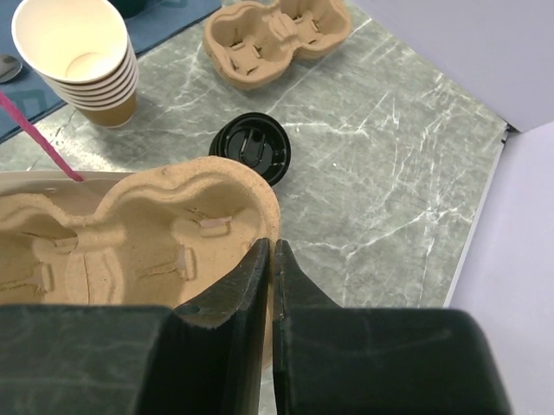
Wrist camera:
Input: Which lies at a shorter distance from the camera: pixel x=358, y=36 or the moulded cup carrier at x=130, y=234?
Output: moulded cup carrier at x=130, y=234
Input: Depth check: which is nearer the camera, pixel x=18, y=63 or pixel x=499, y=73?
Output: pixel x=18, y=63
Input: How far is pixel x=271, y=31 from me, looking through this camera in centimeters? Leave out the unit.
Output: 45.5
